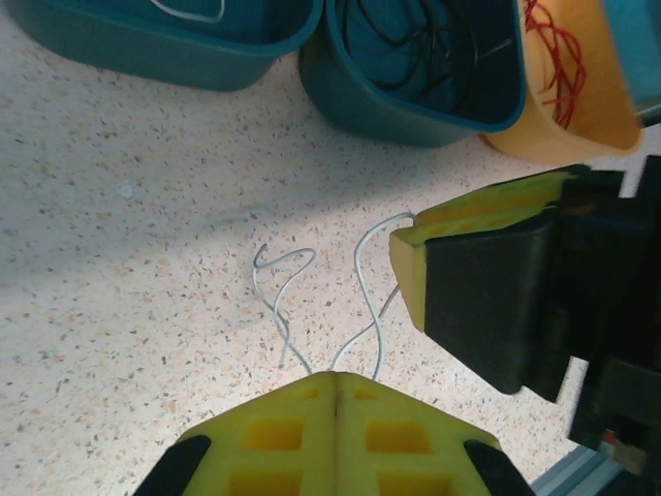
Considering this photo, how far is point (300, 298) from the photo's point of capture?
0.840 ft

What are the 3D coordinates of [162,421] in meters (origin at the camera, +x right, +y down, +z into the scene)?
(-0.088, 0.091, 0.209)

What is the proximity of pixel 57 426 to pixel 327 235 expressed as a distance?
179 mm

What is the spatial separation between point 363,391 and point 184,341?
0.550 ft

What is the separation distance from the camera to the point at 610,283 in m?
0.102

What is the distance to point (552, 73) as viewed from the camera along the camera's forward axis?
1.387 ft

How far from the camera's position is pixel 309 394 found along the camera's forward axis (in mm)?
79

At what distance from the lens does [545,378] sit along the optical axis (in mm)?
123

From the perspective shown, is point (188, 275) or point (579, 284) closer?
point (579, 284)

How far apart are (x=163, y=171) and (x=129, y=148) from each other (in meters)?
0.021

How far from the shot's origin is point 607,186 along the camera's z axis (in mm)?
133

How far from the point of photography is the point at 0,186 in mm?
194

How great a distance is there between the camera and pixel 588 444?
0.109 meters

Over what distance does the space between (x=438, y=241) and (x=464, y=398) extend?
0.222 meters

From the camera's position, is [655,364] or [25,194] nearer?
[655,364]

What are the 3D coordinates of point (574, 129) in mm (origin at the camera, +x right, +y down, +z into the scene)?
(254, -122, 414)

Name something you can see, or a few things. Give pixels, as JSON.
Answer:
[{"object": "black cable", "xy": [423, 42]}, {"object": "white cable", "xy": [275, 309]}]

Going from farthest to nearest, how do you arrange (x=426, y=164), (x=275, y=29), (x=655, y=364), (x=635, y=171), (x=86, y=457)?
(x=635, y=171) → (x=426, y=164) → (x=275, y=29) → (x=86, y=457) → (x=655, y=364)
